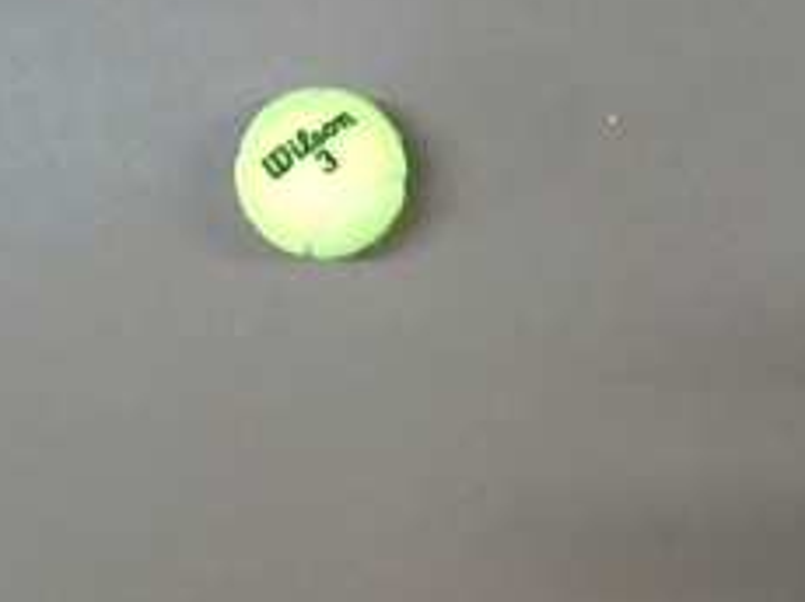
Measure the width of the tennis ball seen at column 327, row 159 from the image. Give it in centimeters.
6.6 centimeters
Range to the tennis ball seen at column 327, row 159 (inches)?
20.6 inches
